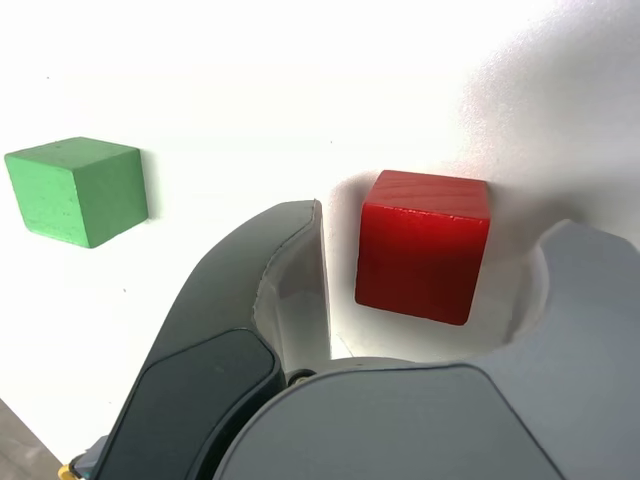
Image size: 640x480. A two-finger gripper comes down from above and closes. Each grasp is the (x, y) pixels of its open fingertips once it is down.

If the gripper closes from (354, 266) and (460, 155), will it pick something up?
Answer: Yes

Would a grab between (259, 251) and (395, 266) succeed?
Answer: No

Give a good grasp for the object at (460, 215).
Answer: [[347, 219], [506, 242]]

